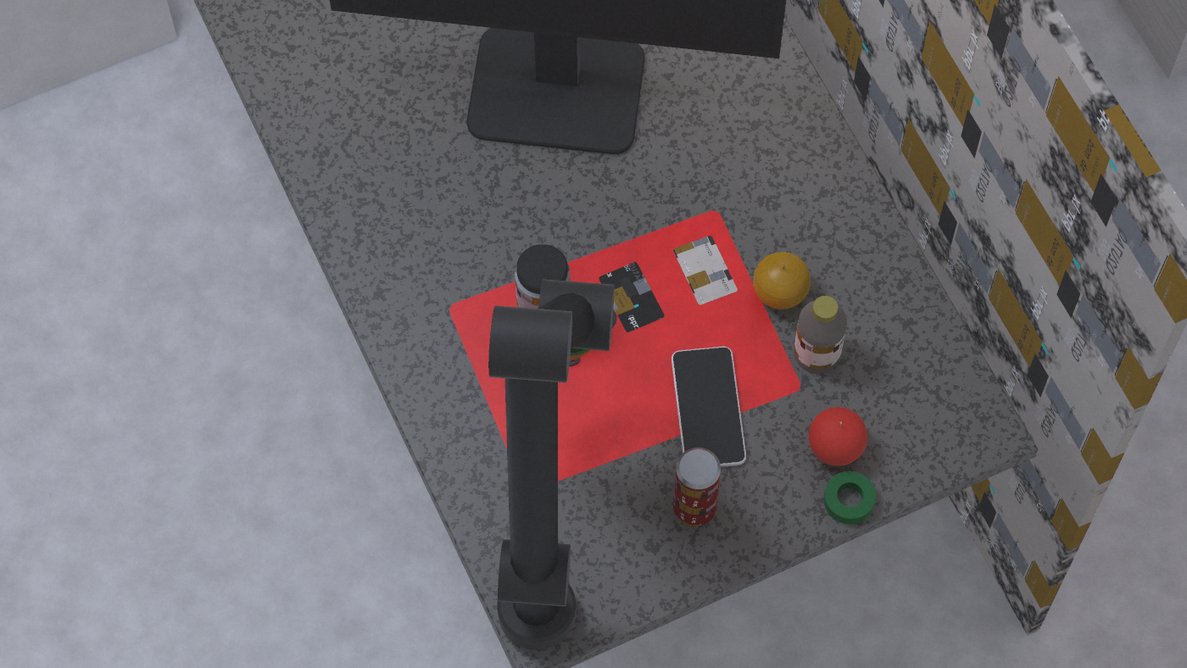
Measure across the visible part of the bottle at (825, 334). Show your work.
Actual size ≈ 5.7 cm
Opposite edges: (797, 330), (843, 338)
Size in pixels = sqrt((843 - 797)^2 + (338 - 330)^2) = 47 px
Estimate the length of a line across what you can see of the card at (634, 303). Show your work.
Actual size ≈ 8.2 cm
Opposite edges: (617, 269), (645, 324)
Size in pixels = sqrt((645 - 617)^2 + (324 - 269)^2) = 62 px
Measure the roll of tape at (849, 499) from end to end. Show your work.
Actual size ≈ 6.5 cm
Opposite edges: (849, 471), (849, 523)
Size in pixels = 523 - 471 = 52 px
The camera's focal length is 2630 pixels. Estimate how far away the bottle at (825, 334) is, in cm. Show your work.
Distance from the camera = focal length * actual size / size in pixels = 2630 * 5.7 / 47 = 319.0 cm
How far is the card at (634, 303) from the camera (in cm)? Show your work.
Distance from the camera = focal length * actual size / size in pixels = 2630 * 8.2 / 62 = 347.8 cm
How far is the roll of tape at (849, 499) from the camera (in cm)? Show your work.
Distance from the camera = focal length * actual size / size in pixels = 2630 * 6.5 / 52 = 328.8 cm
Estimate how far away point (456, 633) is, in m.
4.070
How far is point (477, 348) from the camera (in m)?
3.306
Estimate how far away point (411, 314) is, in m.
3.326
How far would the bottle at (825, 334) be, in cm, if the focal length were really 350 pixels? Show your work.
Distance from the camera = focal length * actual size / size in pixels = 350 * 5.7 / 47 = 42.4 cm
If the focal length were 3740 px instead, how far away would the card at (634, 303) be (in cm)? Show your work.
Distance from the camera = focal length * actual size / size in pixels = 3740 * 8.2 / 62 = 494.6 cm
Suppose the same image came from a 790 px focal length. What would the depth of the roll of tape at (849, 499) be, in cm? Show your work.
Distance from the camera = focal length * actual size / size in pixels = 790 * 6.5 / 52 = 98.8 cm
